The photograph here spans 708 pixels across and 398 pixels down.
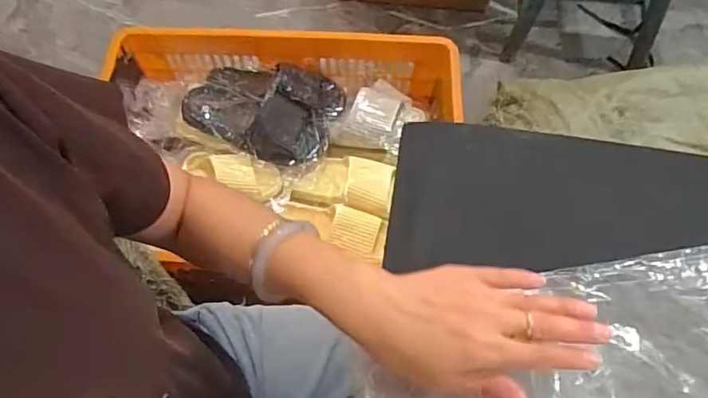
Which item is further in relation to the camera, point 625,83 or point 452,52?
point 452,52

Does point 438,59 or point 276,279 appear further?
point 438,59

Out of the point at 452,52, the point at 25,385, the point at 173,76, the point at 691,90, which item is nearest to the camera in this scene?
the point at 25,385

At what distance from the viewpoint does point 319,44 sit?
105.7 cm

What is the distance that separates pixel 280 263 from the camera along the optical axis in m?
0.367

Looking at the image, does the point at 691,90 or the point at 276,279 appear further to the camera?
the point at 691,90

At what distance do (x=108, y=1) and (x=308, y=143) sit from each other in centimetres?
109.5

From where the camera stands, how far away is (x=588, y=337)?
350 millimetres

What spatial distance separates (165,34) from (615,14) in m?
1.340

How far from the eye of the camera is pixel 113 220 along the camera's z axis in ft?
1.094

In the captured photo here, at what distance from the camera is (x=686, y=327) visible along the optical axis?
1.305 feet

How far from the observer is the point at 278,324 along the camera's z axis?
67.2 cm

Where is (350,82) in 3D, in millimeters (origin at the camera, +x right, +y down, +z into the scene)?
(-8, -247, 1133)

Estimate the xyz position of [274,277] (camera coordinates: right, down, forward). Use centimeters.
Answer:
(-5.5, 5.5, 37.2)

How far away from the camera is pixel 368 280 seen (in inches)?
13.63

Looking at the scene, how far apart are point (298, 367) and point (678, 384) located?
40.9 centimetres

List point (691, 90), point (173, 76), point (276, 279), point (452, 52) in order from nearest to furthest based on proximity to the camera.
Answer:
point (276, 279) < point (691, 90) < point (452, 52) < point (173, 76)

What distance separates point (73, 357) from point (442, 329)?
20.5cm

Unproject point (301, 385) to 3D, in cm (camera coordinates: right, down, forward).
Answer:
(-6.2, 22.4, 64.1)

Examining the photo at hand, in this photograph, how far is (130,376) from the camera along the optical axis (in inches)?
11.61

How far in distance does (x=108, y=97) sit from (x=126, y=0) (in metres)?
1.489

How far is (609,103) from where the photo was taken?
92.5cm

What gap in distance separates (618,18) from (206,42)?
4.204 ft
